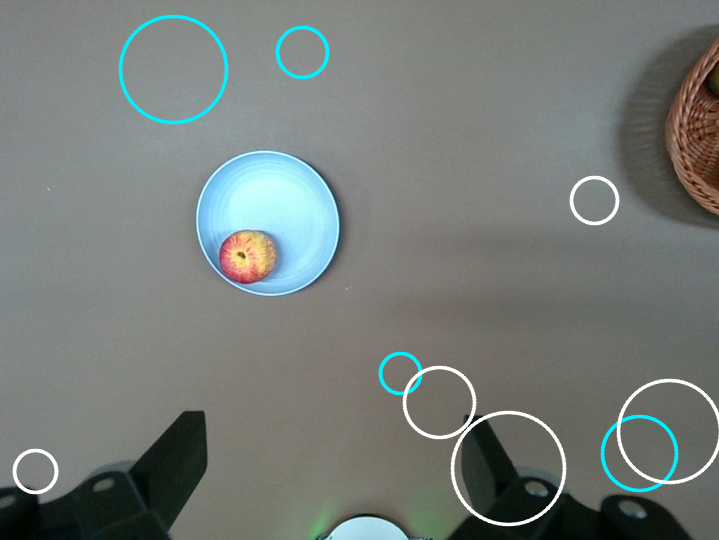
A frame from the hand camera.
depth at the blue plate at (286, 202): 611 mm
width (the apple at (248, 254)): 75 mm
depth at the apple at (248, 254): 574 mm
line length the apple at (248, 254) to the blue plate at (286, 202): 94 mm
